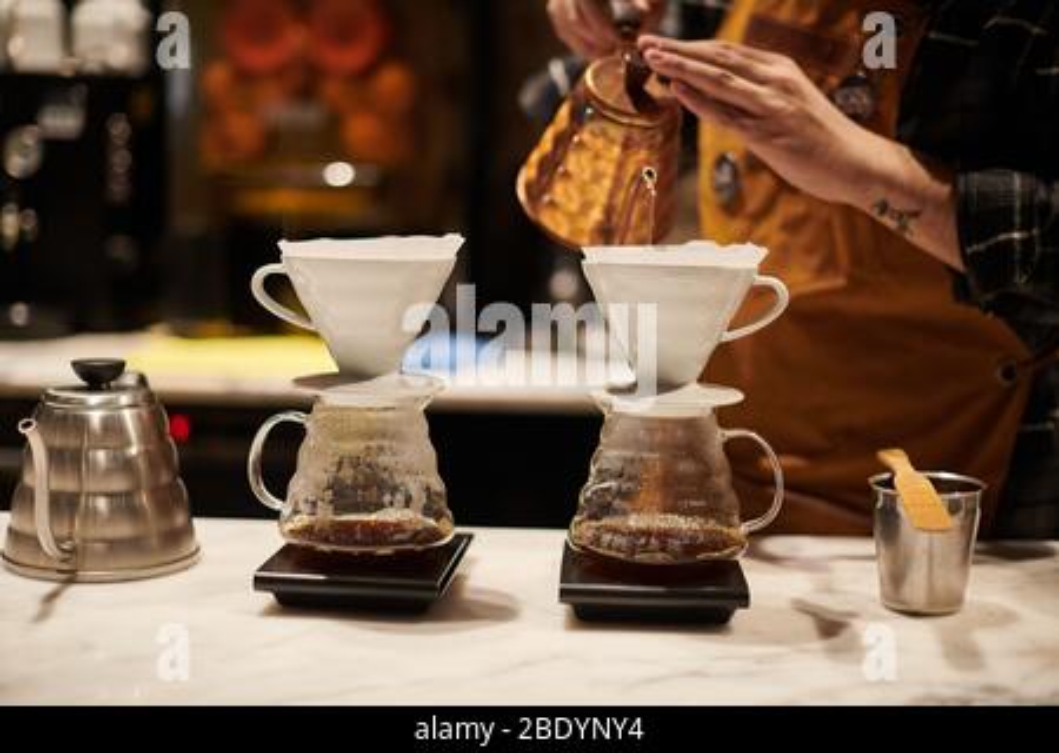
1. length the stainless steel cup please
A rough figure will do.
0.1m
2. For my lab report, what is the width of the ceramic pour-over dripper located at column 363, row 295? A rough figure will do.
0.1m
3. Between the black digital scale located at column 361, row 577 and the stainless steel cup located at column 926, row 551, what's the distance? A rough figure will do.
0.4m
